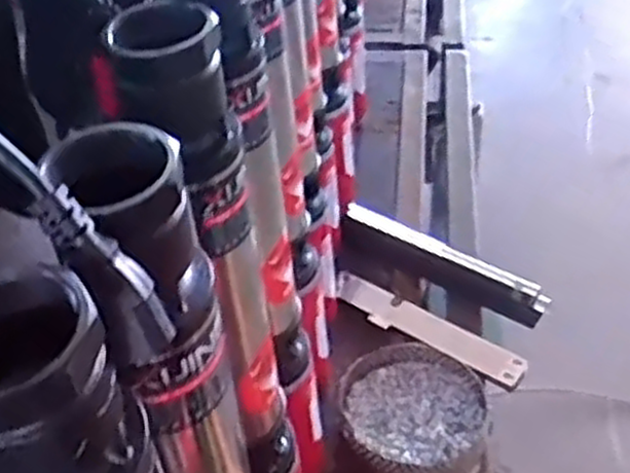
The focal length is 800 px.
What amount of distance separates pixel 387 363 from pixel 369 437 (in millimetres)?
95

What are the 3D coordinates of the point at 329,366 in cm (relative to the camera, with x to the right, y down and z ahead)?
(1.3, 13.4, 84.7)

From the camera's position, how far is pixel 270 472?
1.933ft

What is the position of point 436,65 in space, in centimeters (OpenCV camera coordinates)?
(20.4, -29.2, 137.5)

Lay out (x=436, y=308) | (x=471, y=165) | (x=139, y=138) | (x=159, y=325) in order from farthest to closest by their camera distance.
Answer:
(x=471, y=165)
(x=436, y=308)
(x=139, y=138)
(x=159, y=325)

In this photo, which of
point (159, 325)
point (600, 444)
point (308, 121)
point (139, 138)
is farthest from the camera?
point (600, 444)

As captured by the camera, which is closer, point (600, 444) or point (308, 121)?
point (308, 121)

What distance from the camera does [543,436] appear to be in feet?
5.76

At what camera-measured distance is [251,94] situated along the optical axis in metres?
0.48

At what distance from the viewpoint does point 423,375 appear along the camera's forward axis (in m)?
0.85

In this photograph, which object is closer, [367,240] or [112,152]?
[112,152]

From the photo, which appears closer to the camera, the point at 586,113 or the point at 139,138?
the point at 139,138

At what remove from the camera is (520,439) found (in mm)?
1745

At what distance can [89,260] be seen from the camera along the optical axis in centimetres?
26.1

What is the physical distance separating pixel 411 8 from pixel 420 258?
2.372ft

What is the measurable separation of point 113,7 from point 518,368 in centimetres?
62.2

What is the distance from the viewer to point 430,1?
1523 millimetres

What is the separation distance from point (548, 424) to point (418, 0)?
924mm

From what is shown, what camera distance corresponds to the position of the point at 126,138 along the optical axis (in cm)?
30.1

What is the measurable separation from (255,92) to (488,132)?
82.81 inches

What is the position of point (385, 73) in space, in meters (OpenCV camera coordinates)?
(0.114, -0.267, 1.315)

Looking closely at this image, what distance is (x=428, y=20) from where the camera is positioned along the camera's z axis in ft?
4.87

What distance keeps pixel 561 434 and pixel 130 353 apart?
64.78 inches
